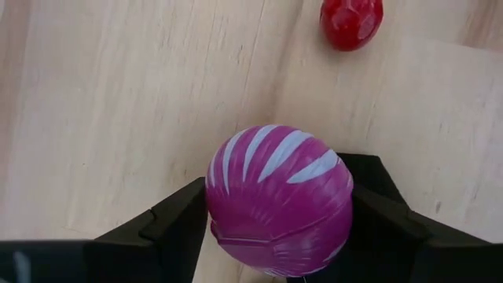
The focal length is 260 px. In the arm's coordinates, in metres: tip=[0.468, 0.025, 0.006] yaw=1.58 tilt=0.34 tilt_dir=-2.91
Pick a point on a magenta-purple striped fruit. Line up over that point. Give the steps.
Magenta-purple striped fruit: pixel (280, 200)
Spot straight below the gripper: (274, 187)
Error right in the picture ≈ 0.001 m
Error up in the picture ≈ 0.003 m
Picture right, in the arm's axes = (cos(yaw), sin(yaw)) = (cos(1.58), sin(1.58)) = (-0.009, 1.000)
Picture up, in the arm's axes = (-sin(yaw), cos(yaw)) = (-1.000, -0.009)
Move = error right * picture right + error up * picture up = 0.001 * (-0.009, 1.000) + 0.003 * (-1.000, -0.009) = (-0.003, 0.001) m
Goal = tip + move = (0.468, 0.025) + (-0.003, 0.001) = (0.465, 0.026) m
Length of the move = sqrt((-0.003)^2 + 0.001^2) = 0.003 m
Lined up to begin with (within 0.02 m)? 0.003 < 0.02, so yes
